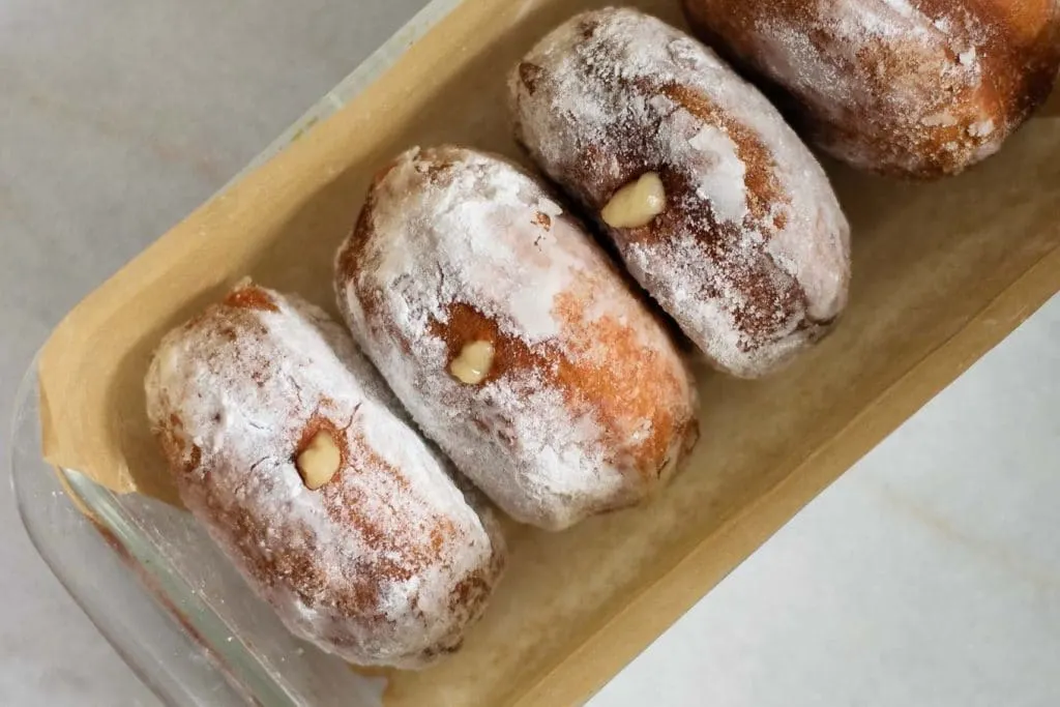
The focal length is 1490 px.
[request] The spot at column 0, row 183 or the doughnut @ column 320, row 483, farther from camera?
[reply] I think the spot at column 0, row 183.
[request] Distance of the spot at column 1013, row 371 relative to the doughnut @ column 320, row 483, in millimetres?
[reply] Roughly 162 mm.
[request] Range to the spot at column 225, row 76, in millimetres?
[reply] 372 mm from the camera.
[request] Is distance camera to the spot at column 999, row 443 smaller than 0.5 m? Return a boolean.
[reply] true
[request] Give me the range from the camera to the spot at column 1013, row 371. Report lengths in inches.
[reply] Somewhere near 13.6 in.
